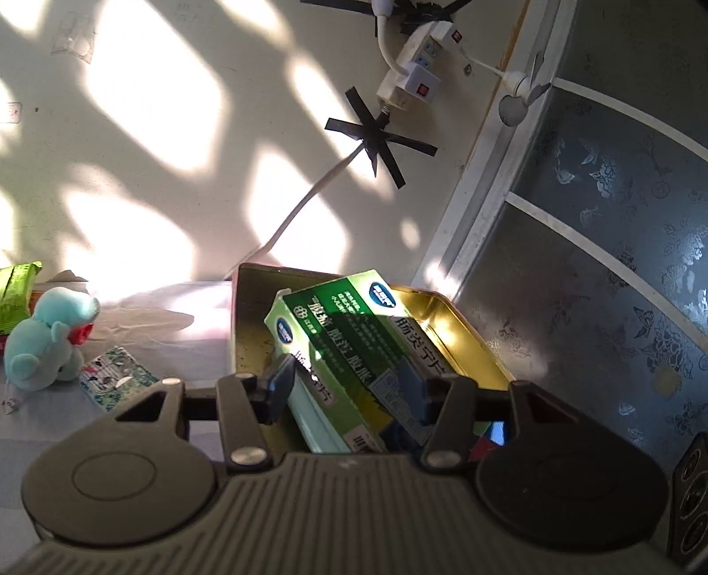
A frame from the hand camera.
is the open gold metal tin near (460, 327) closer than 70 centimeters to the camera
Write 1 for yes and 0 for no.
=> 1
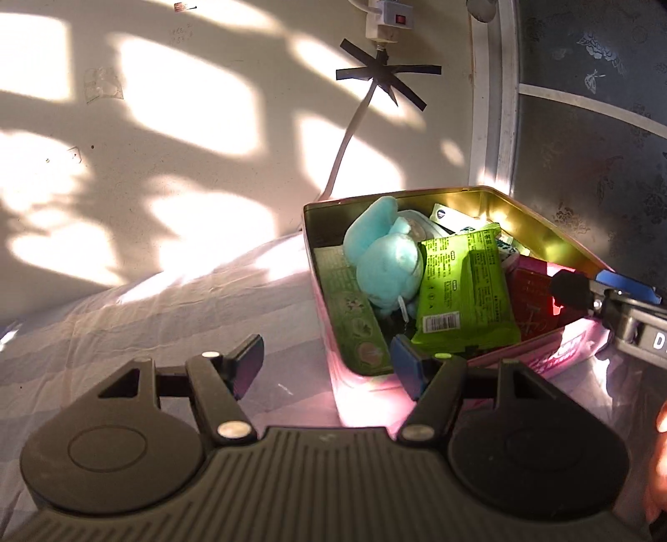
is the red box near (532, 292) closer than 42 centimeters to the camera
Write 1 for yes and 0 for no.
=> 1
